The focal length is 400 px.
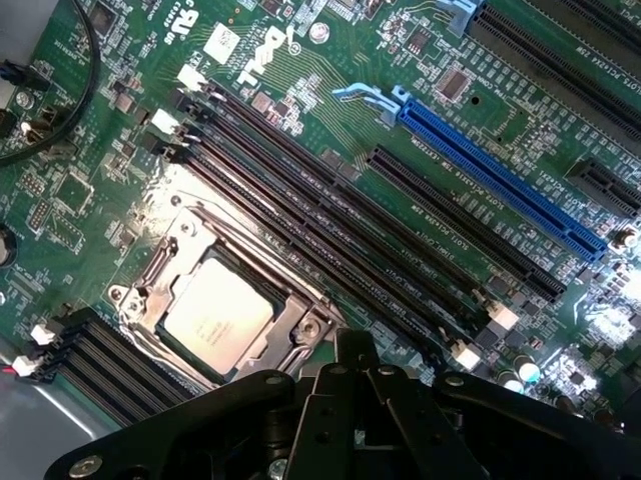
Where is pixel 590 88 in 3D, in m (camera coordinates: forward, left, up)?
(0.133, -0.092, 0.053)

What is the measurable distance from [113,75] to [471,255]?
0.17 m

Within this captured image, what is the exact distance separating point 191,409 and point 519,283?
5.04 inches

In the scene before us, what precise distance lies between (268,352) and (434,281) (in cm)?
7.6

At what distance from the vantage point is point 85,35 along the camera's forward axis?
17.4 centimetres

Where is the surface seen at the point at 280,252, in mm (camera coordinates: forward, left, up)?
(169, 17, -3)

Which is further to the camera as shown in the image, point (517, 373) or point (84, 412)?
point (84, 412)

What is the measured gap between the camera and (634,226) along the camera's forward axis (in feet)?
0.48

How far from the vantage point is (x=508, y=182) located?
5.61 inches

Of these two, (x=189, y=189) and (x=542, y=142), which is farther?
(x=189, y=189)

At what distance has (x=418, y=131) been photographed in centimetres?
14.6

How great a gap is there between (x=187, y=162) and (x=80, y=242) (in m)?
0.07

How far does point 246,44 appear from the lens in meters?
0.16

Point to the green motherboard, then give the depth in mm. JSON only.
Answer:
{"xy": [299, 89], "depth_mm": 161}

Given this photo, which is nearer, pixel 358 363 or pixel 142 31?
pixel 358 363

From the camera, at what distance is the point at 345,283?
6.50 inches

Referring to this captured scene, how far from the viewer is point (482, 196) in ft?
0.51

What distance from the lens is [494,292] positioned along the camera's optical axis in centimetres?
15.7
